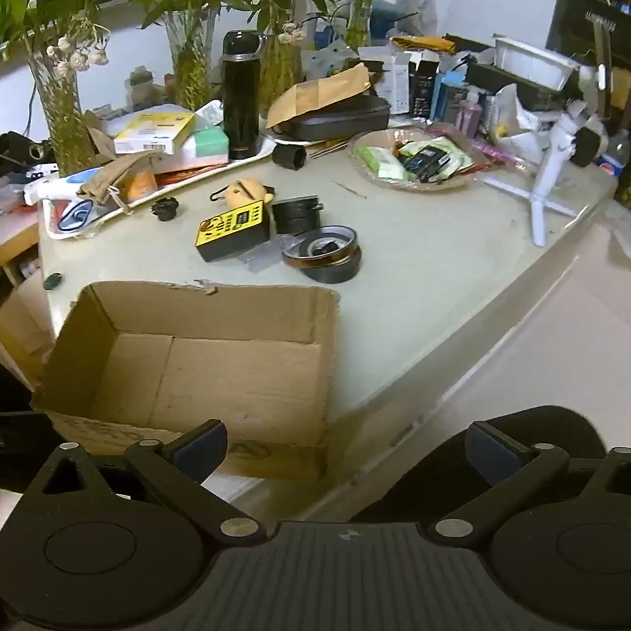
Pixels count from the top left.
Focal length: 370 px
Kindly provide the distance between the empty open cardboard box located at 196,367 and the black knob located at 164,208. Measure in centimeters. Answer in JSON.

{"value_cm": 27.6}

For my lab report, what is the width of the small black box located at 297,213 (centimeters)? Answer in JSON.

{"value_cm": 5.6}

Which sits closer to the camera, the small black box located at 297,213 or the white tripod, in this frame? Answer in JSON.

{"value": "small black box"}

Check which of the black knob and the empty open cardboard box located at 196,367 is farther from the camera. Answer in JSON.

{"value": "black knob"}

